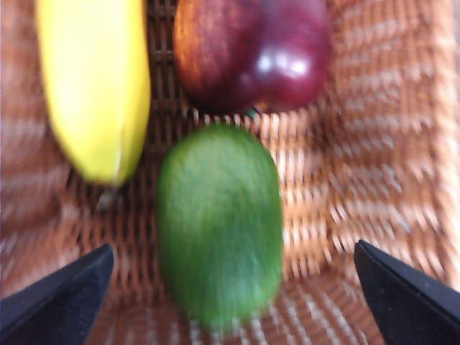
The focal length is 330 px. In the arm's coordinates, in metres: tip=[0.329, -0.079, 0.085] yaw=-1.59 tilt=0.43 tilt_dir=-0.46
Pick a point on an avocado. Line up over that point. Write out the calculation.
Avocado: at (219, 223)
Going straight down, the gripper lands at: (238, 251)
Offset right in the picture ~ -0.007 m
Offset up in the picture ~ 0.011 m
Picture right, in the arm's axes = (cos(yaw), sin(yaw)) = (cos(-1.59), sin(-1.59)) = (-0.019, -1.000)
Picture up, in the arm's axes = (-sin(yaw), cos(yaw)) = (1.000, -0.019)
Move = offset right * picture right + offset up * picture up = -0.007 * (-0.019, -1.000) + 0.011 * (1.000, -0.019) = (0.011, 0.007) m
Target = tip + move = (0.329, -0.079) + (0.011, 0.007) = (0.340, -0.072) m
Distance to move = sqrt(0.011**2 + 0.007**2) = 0.013 m
Lined up before the move (within 0.02 m)? 0.013 < 0.02, so yes
